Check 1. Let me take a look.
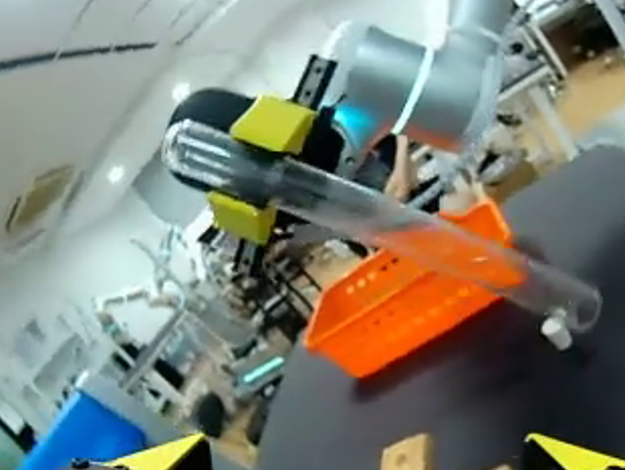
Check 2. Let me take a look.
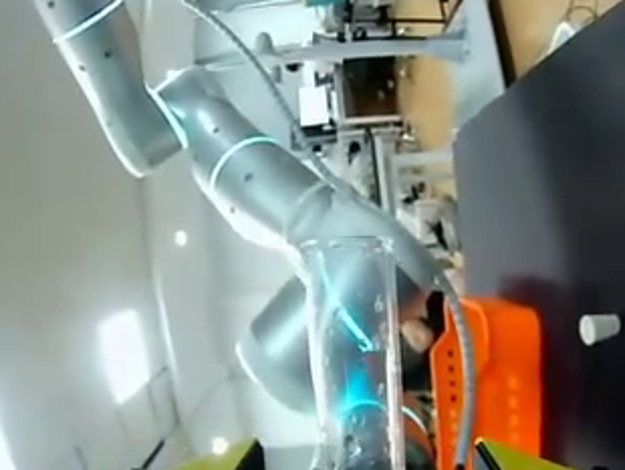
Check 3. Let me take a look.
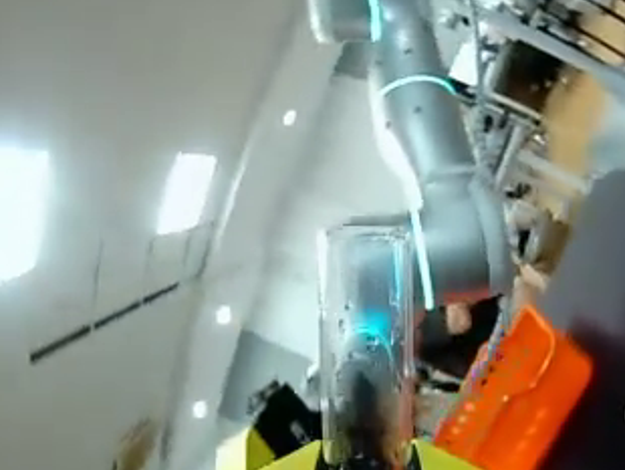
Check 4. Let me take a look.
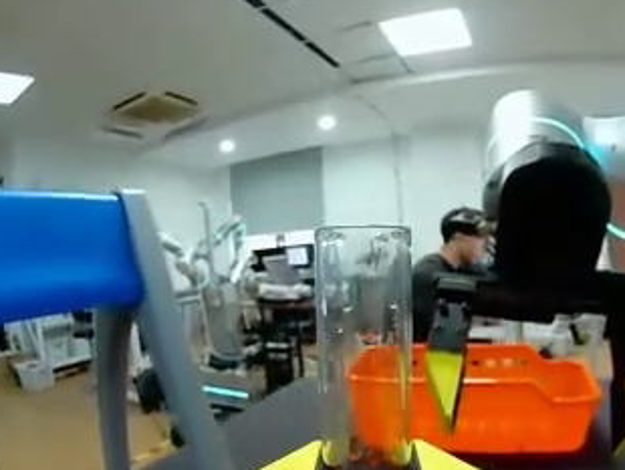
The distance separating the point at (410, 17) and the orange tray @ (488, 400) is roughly 2.92 m.
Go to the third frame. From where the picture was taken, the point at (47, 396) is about 2.22 m away.
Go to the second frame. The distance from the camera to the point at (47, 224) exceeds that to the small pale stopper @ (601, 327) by 2.02 m.
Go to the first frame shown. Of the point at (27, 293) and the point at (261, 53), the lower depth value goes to the point at (27, 293).
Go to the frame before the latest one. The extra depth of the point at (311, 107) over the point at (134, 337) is 1.90 m.
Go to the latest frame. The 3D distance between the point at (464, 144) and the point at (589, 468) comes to 5.18 m.
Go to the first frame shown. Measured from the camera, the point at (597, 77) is 3.25 m away.
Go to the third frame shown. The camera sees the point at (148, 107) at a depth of 2.40 m.
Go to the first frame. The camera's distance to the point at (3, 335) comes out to 3.72 m.
